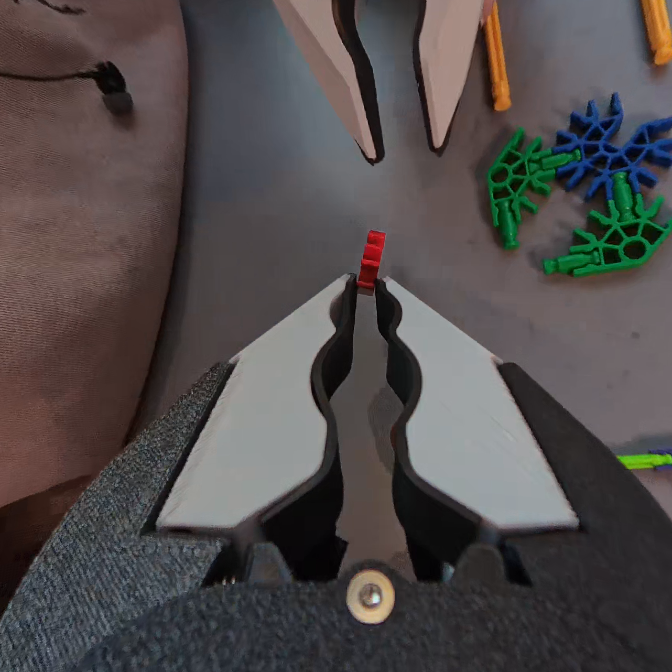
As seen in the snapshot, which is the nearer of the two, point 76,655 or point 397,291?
point 76,655

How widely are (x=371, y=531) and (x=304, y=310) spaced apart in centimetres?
9.7

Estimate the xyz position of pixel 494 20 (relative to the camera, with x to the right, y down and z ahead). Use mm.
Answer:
(63, -124, 158)

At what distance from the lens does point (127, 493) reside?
72 millimetres

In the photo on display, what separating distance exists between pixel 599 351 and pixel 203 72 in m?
0.239

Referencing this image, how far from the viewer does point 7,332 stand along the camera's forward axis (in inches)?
6.72

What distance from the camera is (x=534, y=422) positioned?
0.079m

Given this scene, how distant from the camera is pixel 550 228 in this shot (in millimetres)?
147

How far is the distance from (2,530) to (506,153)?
0.298 m

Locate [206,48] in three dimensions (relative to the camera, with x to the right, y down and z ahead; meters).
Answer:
(-0.068, -0.157, 0.233)

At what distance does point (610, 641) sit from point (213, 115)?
0.253 m

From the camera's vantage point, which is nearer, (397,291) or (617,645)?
(617,645)

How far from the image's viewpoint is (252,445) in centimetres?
7.8

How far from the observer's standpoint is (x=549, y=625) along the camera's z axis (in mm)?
48

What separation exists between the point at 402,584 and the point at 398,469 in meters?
0.025

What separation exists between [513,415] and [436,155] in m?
0.126

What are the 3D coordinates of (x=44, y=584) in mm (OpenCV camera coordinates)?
(-38, 33, 61)

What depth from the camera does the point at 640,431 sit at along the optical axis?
0.129 metres

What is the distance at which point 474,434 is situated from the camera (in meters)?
0.077

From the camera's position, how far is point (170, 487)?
0.072m
